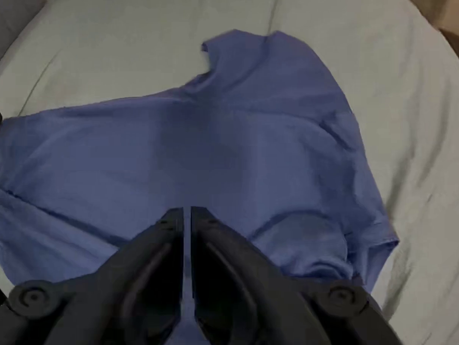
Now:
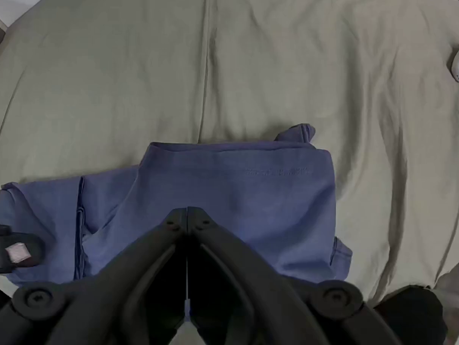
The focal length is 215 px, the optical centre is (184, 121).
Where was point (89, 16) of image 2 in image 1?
[133, 17]
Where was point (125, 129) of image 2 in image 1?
[144, 181]
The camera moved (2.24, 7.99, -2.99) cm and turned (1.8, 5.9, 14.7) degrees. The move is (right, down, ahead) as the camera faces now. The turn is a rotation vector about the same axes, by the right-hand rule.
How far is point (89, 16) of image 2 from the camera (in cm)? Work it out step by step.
Same point in image 1: (133, 17)
Lens distortion: too large to triangulate
Estimated depth ≈ 45.3 cm
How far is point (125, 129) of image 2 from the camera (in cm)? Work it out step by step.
Same point in image 1: (144, 181)
Lens distortion: small
With the camera's turn undone = (144, 181) rotated by (-1.8, -5.9, -14.7) degrees = (138, 201)
Shift in y = 201 - 129 = 72 px
Pixels from centre = 201 - 121 = 80 px
Depth = (focal length × move down - pixels from centre × move ahead) / shift = (215 × 7.99 - 80 × (-2.99)) / 72 = (1717.85 - (-239.2)) / 72 = 1957.05 / 72 = 27.2 cm
